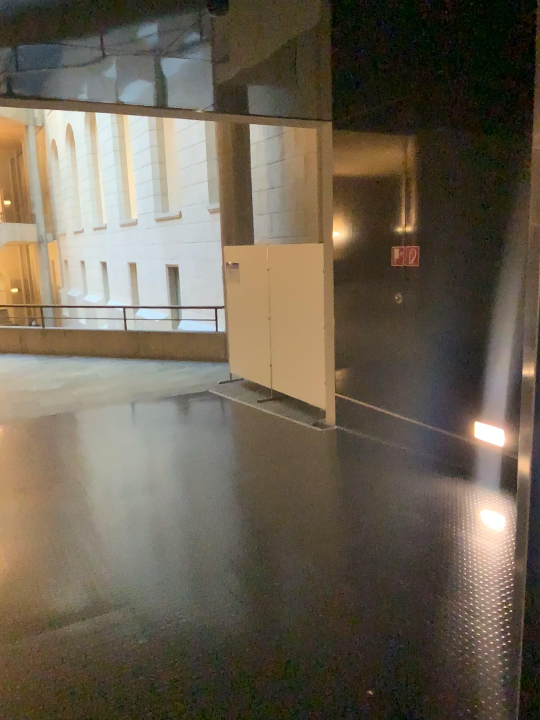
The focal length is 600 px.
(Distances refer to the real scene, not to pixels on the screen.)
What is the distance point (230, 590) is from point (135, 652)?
575 millimetres

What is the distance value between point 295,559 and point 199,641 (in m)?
0.78

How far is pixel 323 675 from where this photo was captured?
222 centimetres

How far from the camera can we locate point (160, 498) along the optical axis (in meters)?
4.09

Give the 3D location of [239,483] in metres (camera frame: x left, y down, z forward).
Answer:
(0.21, 0.94, 4.27)

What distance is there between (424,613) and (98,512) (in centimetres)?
221

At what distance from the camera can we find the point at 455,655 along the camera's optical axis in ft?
7.57

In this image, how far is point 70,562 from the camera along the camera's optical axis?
10.7 ft

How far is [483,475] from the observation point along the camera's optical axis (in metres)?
4.19

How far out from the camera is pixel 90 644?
2520 mm

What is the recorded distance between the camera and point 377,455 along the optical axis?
4773 millimetres

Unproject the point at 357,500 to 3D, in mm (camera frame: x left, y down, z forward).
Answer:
(-572, 962, 3883)

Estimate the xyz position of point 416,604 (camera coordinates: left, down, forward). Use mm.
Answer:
(-650, 1115, 2646)

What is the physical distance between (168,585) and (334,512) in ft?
3.87

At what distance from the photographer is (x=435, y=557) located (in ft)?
9.92

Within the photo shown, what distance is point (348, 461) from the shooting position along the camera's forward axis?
4.66 metres
